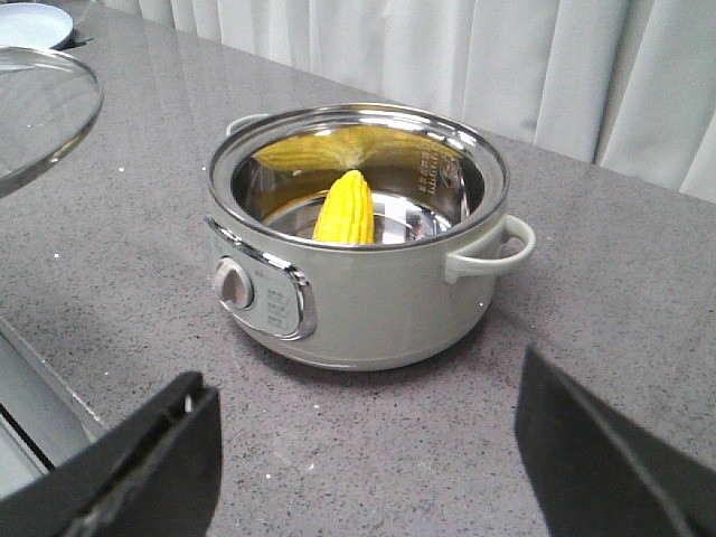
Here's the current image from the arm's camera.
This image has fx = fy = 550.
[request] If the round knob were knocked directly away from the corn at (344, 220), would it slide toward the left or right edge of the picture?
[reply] left
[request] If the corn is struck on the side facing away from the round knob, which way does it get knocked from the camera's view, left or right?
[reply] left
